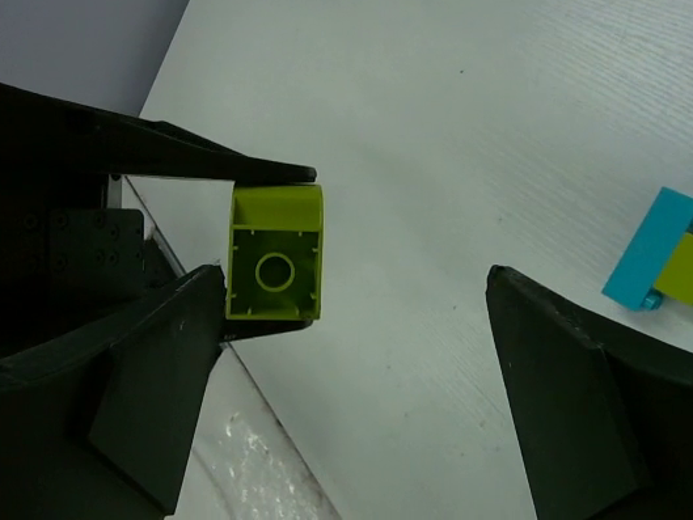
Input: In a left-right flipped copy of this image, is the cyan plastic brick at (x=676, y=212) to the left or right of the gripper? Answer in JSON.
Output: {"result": "left"}
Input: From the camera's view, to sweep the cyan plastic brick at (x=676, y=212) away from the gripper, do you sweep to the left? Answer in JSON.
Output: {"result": "no"}
